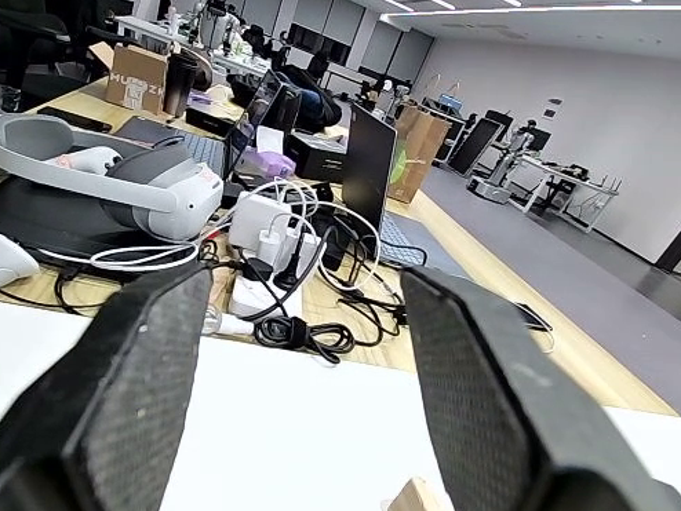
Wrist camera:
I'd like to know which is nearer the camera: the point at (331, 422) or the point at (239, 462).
The point at (239, 462).
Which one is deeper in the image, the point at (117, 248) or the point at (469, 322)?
The point at (117, 248).
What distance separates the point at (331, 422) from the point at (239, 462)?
Roughly 10.4 cm.
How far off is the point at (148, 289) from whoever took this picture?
Roughly 7.3 cm.
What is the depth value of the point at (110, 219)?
Roughly 48.7 cm.
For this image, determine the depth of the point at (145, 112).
Roughly 111.5 cm.
